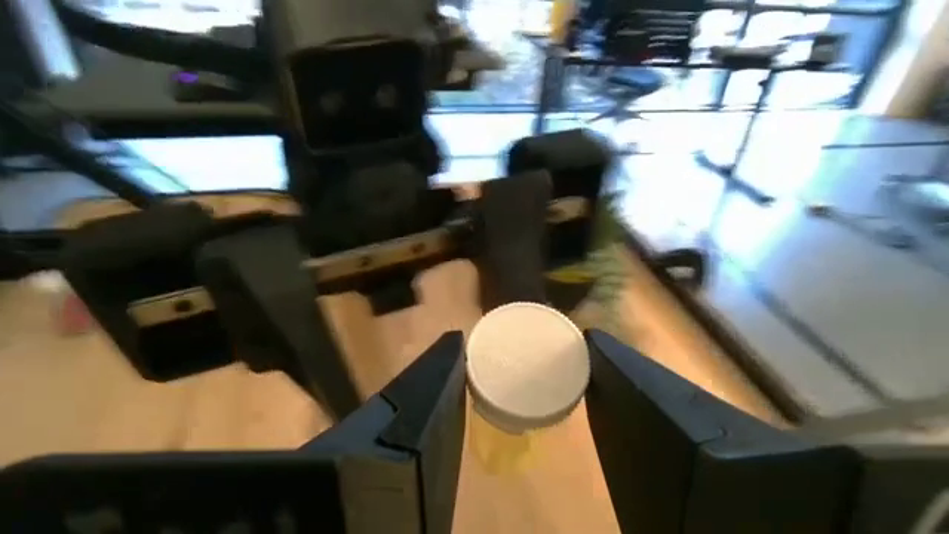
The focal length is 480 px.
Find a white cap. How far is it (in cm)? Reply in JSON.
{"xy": [525, 349], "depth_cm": 9.7}
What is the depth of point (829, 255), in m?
2.476
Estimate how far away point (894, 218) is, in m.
2.843
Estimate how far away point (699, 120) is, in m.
3.830
